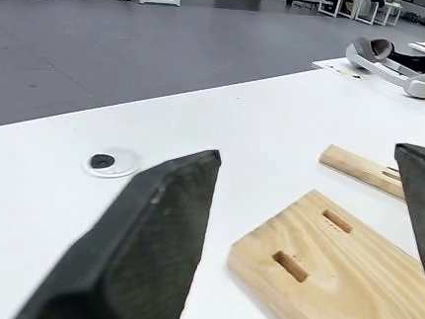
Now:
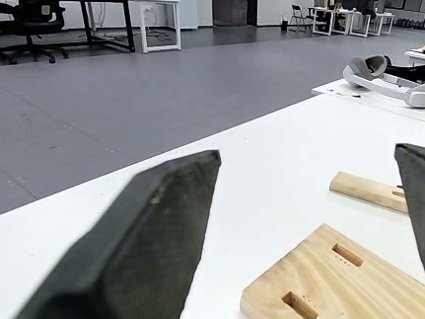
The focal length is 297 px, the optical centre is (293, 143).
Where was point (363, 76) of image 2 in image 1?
[366, 57]
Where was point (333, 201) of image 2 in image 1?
[322, 173]
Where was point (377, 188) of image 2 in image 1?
[367, 165]
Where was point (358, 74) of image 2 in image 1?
[361, 54]
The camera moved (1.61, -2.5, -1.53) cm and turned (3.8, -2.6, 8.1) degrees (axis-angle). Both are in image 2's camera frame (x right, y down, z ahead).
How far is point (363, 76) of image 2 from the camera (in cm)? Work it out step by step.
Match in image 1: (366, 57)
Lens distortion: small
Without the rotation = (366, 57) rotated by (-3.8, 2.6, -8.1) degrees = (368, 67)
Shift in y = 67 - 76 = -9 px, too small to triangulate
Depth ≈ 99.6 cm
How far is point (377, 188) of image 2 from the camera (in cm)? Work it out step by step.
Match in image 1: (367, 165)
Lens distortion: small
Without the rotation = (367, 165) rotated by (-3.8, 2.6, -8.1) degrees = (386, 173)
Shift in y = 173 - 188 = -15 px
Pixels from centre = 173 - 143 = 30 px
Depth = (focal length * move down - pixels from centre * move ahead) / shift = (297 * (-2.5) - 30 * (-1.53)) / (-15) = (-742.5 - (-45.9)) / (-15) = -696.6 / (-15) = 46.4 cm
